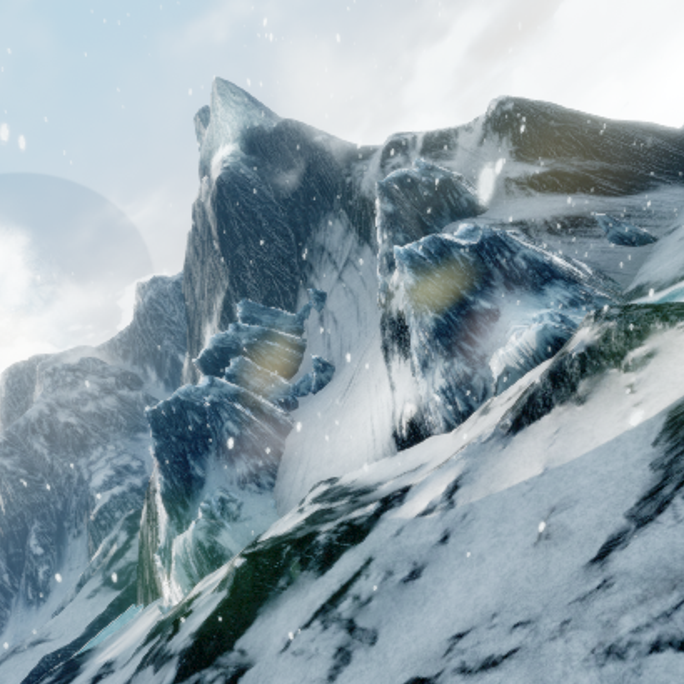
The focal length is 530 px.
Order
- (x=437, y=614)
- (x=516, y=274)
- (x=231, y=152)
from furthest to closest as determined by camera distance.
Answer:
(x=231, y=152)
(x=516, y=274)
(x=437, y=614)

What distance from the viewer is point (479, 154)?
30.7m

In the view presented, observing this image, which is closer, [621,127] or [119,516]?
[621,127]

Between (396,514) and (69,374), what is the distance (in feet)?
242

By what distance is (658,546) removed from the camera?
4.72m

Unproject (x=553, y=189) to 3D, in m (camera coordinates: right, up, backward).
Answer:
(9.89, 7.14, -24.76)

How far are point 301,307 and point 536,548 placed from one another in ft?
102

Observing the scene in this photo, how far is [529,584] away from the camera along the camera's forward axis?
5.92m

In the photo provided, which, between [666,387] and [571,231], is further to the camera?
[571,231]

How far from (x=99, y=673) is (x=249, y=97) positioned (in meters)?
50.1

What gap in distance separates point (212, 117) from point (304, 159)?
16.5m

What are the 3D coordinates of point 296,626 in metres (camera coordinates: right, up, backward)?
(-0.76, -4.72, -8.79)

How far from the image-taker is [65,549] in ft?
185

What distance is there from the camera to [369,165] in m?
38.2

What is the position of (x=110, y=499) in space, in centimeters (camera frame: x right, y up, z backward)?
(-2208, -1512, -5183)

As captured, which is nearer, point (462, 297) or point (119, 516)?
point (462, 297)

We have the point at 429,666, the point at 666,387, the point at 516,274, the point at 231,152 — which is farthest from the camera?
the point at 231,152

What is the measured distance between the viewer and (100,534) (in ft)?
165

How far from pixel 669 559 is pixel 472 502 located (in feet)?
15.2

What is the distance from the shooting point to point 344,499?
14617 mm

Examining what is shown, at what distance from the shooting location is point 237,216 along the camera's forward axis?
142ft

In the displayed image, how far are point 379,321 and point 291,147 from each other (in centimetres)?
2585

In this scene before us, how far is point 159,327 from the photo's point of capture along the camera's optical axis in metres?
75.0
